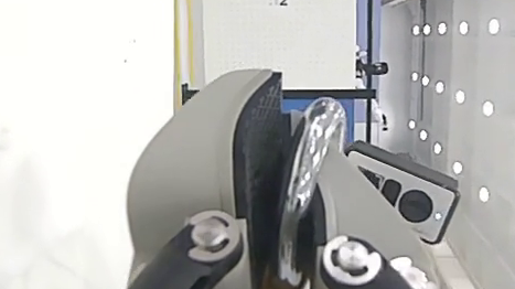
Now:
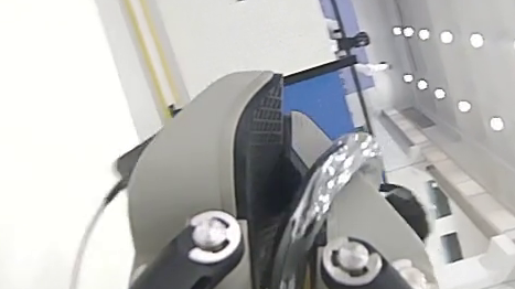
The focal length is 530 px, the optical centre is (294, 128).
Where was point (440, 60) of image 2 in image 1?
[447, 116]
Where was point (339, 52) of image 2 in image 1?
[358, 80]
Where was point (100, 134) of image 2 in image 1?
[147, 103]
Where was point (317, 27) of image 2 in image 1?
[345, 50]
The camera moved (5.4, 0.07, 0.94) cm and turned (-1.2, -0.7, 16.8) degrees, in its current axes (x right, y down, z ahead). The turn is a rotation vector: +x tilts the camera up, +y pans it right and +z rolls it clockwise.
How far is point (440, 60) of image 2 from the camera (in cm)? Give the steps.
Same point in image 1: (447, 116)
Lens distortion: small
Corrected for the turn = (447, 116) rotated by (1.2, 0.7, -16.8) degrees = (443, 60)
Shift in x = 443 - 440 = 3 px, too small to triangulate
Estimated depth ≈ 735.8 cm
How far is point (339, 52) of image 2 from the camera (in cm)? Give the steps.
Same point in image 1: (358, 80)
Lens distortion: small
Corrected for the turn = (358, 80) rotated by (1.2, 0.7, -16.8) degrees = (346, 51)
Shift in x = 346 - 339 = 7 px, too small to triangulate
Estimated depth ≈ 325.3 cm
